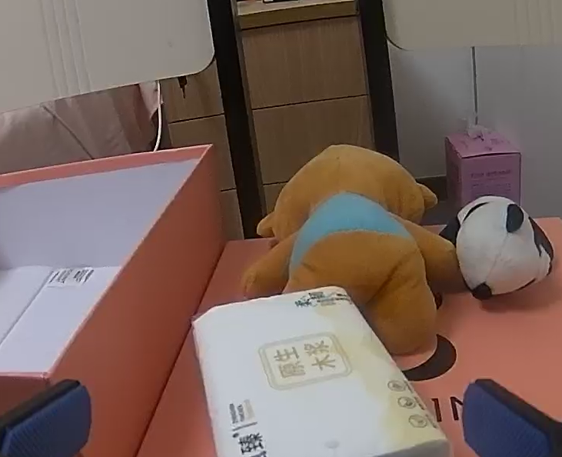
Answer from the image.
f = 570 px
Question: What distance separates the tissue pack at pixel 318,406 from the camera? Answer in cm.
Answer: About 21.8 centimeters

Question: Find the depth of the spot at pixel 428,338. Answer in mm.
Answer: About 336 millimeters

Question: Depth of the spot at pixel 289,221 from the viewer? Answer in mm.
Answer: About 428 millimeters

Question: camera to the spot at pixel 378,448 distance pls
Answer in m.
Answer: About 0.191 meters

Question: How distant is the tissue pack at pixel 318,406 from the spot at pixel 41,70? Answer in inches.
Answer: About 18.1 inches

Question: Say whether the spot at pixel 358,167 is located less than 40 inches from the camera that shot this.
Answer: Yes

